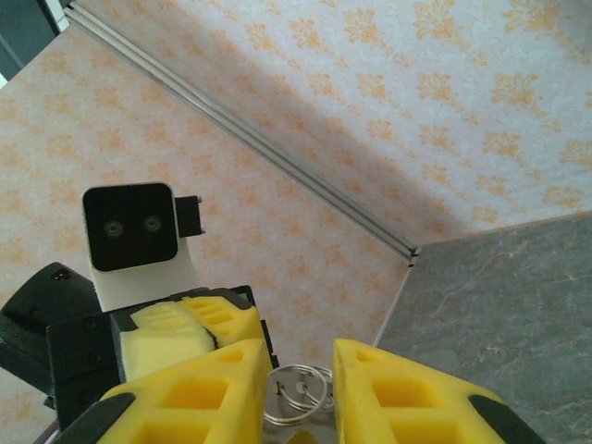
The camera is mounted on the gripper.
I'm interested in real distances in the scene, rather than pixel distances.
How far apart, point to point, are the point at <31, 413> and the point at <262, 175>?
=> roughly 24.7 in
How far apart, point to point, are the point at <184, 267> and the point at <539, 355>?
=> roughly 18.0 in
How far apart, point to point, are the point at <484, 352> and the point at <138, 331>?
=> roughly 20.8 in
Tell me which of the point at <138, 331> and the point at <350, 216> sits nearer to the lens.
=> The point at <138, 331> is in front.
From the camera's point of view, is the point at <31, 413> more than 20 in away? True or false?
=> True.
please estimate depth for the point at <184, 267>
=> It's 7.6 in away.
